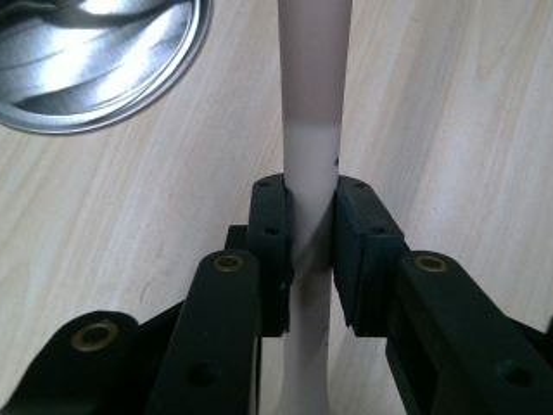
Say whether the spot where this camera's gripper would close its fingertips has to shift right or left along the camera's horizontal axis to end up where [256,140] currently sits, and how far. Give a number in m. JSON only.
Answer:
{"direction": "left", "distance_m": 0.022}

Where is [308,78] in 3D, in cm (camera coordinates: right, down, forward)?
(0.7, -2.7, 7.9)

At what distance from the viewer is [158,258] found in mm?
176

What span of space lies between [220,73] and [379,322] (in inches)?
6.08

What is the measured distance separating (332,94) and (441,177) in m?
0.116

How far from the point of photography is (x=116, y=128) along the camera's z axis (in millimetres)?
191

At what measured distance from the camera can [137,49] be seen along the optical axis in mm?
197

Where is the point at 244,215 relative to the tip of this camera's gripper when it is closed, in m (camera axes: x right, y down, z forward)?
(-0.027, 0.002, 0.067)

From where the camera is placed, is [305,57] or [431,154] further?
[431,154]

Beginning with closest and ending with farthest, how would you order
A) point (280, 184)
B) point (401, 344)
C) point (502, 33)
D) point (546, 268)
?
point (401, 344) → point (280, 184) → point (546, 268) → point (502, 33)

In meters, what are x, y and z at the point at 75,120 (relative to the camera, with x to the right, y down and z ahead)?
(-0.102, -0.044, 0.191)

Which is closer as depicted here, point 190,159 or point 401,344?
point 401,344

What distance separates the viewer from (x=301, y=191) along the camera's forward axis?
0.308 ft

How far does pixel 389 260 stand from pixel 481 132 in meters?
0.135

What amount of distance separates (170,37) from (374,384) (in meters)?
0.195

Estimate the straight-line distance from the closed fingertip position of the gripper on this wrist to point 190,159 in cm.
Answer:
9.5

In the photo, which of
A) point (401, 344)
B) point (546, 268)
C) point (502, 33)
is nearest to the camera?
point (401, 344)

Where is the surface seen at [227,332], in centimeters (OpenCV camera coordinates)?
(-0.7, 1.9, 5.7)

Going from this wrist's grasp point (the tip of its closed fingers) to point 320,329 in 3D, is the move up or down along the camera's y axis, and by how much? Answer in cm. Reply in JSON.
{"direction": "down", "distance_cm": 3.3}

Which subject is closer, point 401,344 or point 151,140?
point 401,344

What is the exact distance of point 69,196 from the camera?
0.605 feet

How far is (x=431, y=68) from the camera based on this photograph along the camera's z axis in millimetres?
188

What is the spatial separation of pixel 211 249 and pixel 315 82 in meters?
0.113

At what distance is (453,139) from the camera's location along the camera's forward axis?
180 mm

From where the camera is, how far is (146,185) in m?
0.184

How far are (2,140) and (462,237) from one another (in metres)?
0.231

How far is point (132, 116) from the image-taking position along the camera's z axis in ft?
0.628
